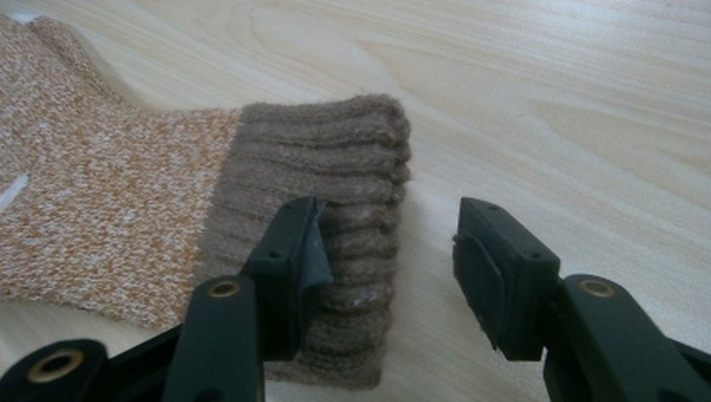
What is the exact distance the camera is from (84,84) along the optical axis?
0.184 metres

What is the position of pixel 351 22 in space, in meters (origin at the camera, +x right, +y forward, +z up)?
(-0.001, 0.170, 0.084)

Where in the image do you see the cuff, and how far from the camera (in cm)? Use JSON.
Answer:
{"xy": [334, 210], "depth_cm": 9.9}

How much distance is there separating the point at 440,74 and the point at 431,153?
0.036m

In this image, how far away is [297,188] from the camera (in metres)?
0.108

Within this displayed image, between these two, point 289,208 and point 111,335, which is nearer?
point 289,208

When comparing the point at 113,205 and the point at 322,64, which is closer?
the point at 113,205

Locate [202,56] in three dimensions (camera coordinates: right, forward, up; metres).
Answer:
(-0.078, 0.186, 0.075)

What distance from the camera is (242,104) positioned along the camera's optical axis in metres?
0.169

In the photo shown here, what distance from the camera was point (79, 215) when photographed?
0.465 ft

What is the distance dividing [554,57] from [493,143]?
0.043m

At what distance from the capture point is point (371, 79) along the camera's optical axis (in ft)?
0.514

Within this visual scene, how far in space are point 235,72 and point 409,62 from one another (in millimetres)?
85

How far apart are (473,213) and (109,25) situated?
240 millimetres

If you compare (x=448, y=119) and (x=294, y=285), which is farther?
(x=448, y=119)

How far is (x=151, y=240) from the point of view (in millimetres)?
129

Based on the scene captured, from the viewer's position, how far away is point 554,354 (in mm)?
68

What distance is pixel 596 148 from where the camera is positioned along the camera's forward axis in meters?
0.126
